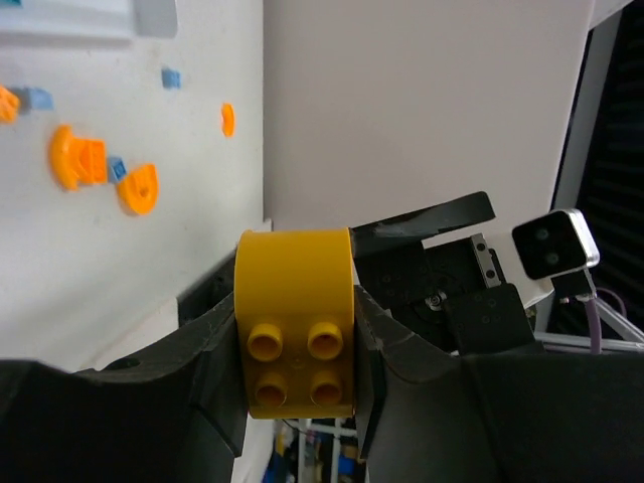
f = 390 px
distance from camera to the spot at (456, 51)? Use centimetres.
~67.1 centimetres.
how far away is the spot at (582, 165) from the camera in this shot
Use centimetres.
~383.2 centimetres.
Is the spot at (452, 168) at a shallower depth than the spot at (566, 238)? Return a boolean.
False
